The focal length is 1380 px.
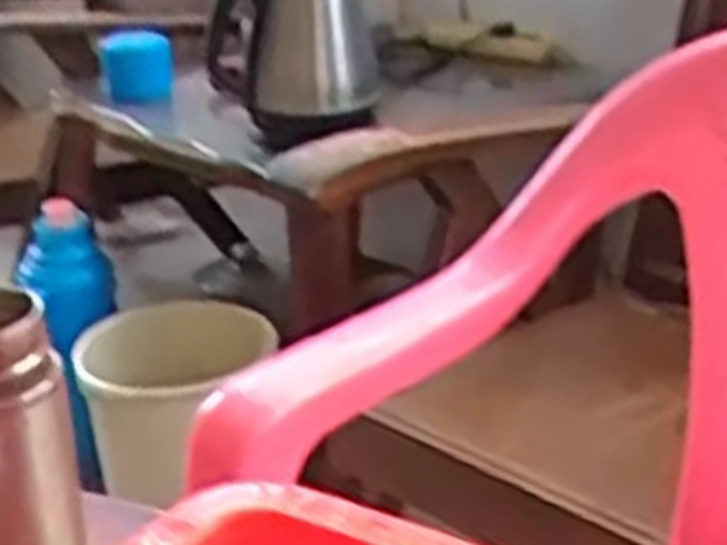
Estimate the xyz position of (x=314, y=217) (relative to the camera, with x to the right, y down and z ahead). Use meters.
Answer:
(-0.050, -0.056, 1.386)

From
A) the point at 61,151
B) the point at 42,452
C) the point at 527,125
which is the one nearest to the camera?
the point at 42,452

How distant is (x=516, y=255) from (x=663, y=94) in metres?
0.135

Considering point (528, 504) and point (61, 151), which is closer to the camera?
point (528, 504)

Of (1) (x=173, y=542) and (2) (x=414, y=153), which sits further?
(2) (x=414, y=153)

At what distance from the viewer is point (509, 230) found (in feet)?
2.812

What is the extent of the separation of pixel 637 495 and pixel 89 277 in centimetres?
68.8

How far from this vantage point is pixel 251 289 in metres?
1.763

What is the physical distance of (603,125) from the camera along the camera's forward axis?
0.865 meters

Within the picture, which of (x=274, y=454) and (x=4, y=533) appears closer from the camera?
(x=4, y=533)

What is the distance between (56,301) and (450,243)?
1.708 feet

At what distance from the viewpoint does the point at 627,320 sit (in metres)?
1.418

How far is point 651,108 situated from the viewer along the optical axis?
2.824 ft

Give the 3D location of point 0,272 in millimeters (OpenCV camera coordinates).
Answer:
(-511, 0, 1918)

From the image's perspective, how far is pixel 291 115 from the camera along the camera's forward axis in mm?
1423

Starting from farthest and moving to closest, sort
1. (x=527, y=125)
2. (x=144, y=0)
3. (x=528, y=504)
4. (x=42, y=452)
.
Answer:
(x=144, y=0) → (x=527, y=125) → (x=528, y=504) → (x=42, y=452)

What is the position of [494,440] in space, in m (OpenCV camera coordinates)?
(0.109, 0.141, 1.167)

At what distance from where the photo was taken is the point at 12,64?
1.936 metres

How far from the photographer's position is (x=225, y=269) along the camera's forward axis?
5.762 feet

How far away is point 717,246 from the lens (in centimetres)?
86.4

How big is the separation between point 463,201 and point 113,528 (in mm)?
638

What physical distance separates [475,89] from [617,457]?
0.538 metres

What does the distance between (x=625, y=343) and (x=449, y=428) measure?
267 millimetres
